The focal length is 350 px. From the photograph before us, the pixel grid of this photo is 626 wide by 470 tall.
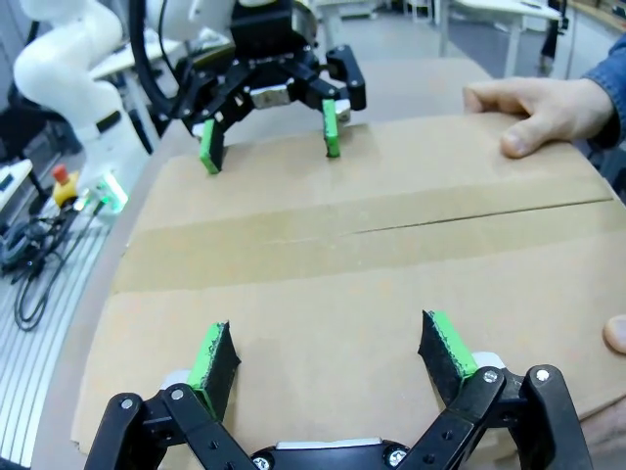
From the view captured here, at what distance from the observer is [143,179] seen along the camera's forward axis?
1.566 feet

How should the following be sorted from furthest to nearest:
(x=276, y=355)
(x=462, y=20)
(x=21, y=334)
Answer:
(x=462, y=20), (x=21, y=334), (x=276, y=355)

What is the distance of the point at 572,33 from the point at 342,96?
246.7cm

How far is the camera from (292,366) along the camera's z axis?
139 millimetres

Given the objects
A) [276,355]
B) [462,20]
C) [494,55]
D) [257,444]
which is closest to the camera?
[257,444]

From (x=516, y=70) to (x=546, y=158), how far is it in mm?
3151

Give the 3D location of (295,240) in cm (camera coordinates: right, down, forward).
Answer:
(-1.0, -0.1, 19.4)

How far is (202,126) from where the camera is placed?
0.263 meters

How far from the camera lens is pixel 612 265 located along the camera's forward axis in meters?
0.148

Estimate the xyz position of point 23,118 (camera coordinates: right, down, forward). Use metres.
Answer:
(-1.926, -0.824, 1.702)

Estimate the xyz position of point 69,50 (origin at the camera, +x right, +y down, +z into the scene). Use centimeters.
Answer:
(-39.5, -31.2, 42.1)

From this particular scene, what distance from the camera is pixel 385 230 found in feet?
0.634

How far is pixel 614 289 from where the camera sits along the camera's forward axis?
13.9 cm

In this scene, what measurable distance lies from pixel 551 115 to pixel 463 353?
0.738 ft

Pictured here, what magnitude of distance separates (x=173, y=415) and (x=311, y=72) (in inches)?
9.80

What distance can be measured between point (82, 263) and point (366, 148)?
1.861 ft

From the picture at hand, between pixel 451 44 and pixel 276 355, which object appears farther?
pixel 451 44

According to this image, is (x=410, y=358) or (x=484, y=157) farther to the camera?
(x=484, y=157)

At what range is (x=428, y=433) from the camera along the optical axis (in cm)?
7.4

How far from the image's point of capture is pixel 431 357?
0.125m

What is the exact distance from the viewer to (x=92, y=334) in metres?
0.305

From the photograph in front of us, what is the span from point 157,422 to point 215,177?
0.640 feet

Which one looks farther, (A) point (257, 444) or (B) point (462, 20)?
(B) point (462, 20)
